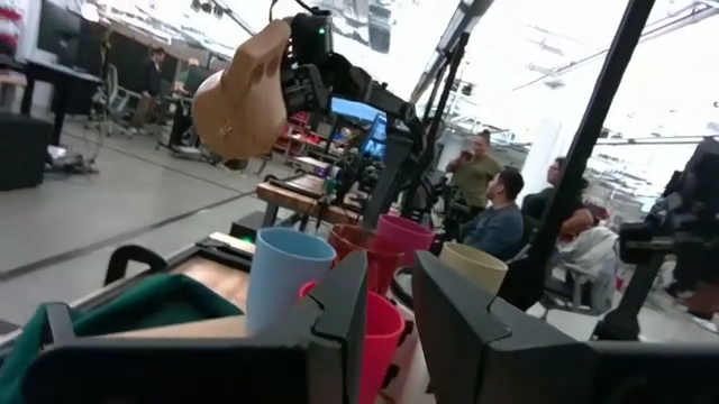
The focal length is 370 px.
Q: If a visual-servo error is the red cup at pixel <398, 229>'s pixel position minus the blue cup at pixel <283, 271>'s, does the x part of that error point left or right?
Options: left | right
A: right
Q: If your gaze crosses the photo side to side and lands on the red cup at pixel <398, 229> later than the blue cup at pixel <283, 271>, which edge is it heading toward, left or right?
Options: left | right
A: right
